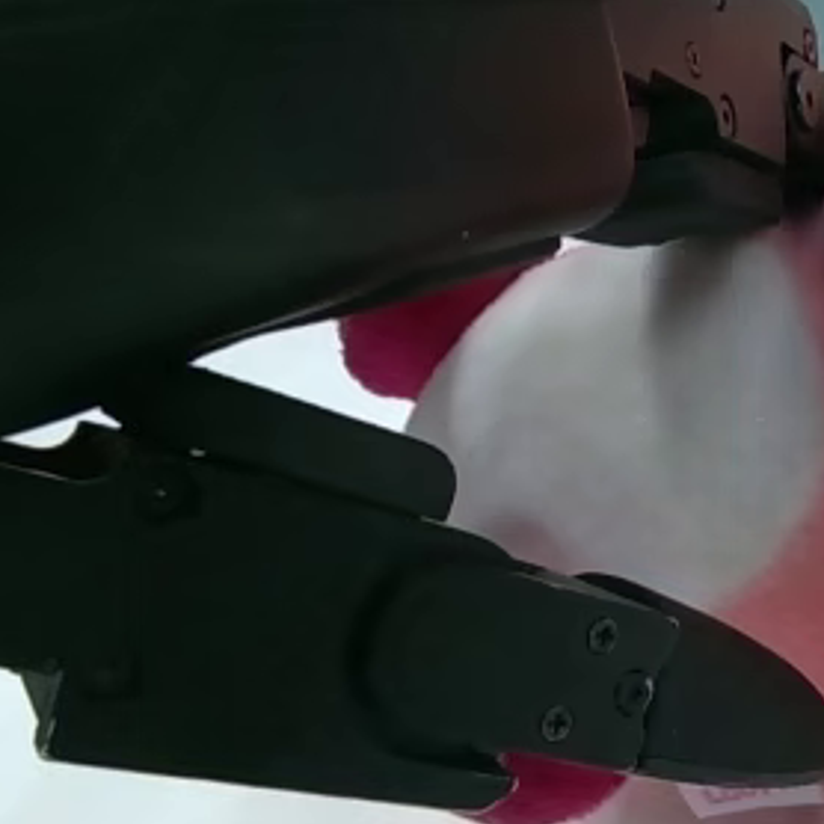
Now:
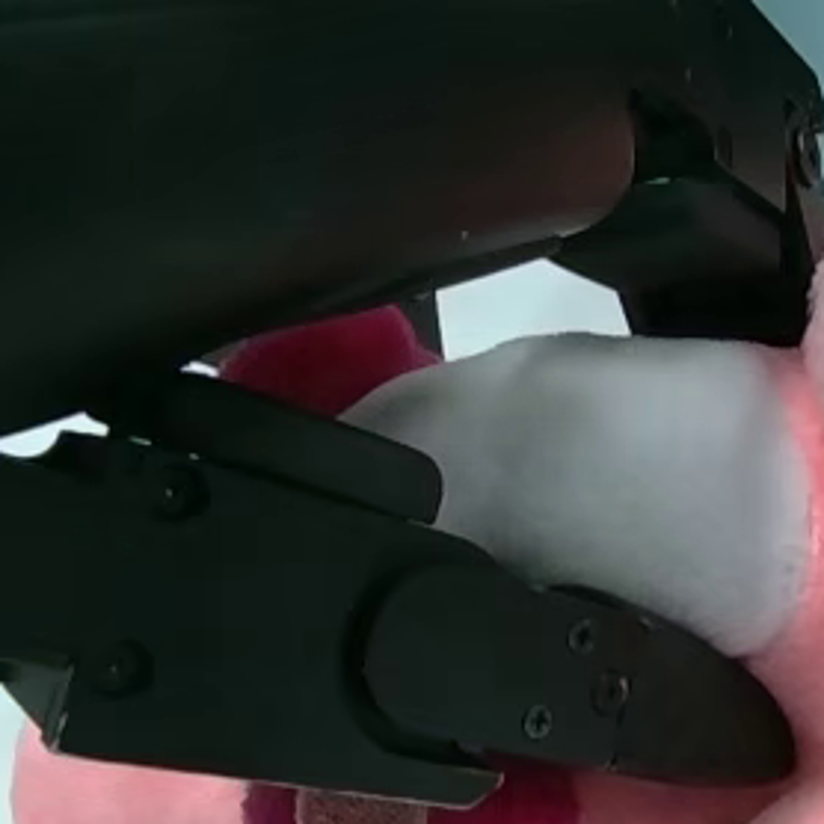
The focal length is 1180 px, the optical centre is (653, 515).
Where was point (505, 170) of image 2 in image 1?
on the gripper
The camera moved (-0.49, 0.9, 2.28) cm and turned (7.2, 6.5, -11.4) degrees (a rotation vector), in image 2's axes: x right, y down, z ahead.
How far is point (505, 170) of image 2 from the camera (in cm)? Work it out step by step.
In image 1: it moves with the camera, so can't triangulate
Depth by eye ≈ 8.4 cm
